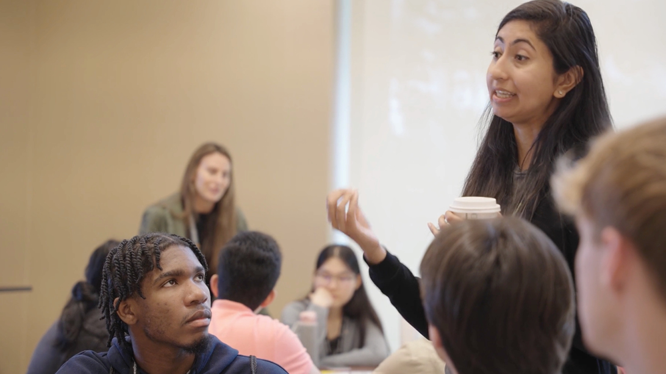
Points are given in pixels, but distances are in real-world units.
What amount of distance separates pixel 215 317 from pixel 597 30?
11.5 feet

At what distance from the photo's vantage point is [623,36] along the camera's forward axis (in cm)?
436

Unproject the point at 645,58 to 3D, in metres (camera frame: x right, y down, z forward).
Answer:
(2.18, -0.89, 4.36)

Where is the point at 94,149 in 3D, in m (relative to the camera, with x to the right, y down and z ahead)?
(-1.85, -0.29, 4.88)

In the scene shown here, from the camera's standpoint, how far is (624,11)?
435cm

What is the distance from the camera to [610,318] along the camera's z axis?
0.77 metres

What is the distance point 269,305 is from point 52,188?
6.28 ft

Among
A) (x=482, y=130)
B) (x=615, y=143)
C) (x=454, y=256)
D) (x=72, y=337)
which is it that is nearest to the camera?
(x=615, y=143)

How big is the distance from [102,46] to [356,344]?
3.08m

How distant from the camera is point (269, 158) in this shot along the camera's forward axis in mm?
4827

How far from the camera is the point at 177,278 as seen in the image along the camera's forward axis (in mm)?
1694

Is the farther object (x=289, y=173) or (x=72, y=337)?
(x=289, y=173)

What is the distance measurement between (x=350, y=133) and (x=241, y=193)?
3.15 feet

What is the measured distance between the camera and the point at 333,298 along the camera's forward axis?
11.9 ft

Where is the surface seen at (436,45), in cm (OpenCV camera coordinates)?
(75, -102, 451)

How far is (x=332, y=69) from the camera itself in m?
4.77

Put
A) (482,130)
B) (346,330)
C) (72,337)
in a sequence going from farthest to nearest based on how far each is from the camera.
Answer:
(346,330)
(72,337)
(482,130)

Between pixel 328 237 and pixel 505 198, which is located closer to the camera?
pixel 505 198

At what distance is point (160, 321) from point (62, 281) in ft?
11.9

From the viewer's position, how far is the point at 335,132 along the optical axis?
482cm

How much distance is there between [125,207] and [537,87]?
3.98 meters

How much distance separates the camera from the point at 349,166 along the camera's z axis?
475cm

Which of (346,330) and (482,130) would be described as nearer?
(482,130)
